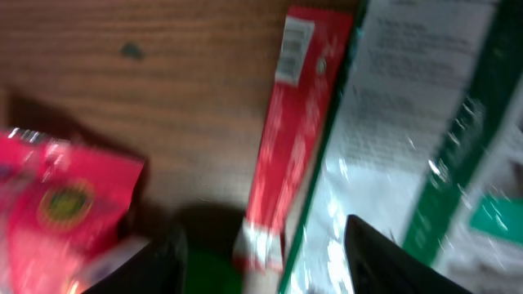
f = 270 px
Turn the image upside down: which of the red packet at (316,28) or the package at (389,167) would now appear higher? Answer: the package
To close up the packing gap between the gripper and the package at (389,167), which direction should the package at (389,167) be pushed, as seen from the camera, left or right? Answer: left
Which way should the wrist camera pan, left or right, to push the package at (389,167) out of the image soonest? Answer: left
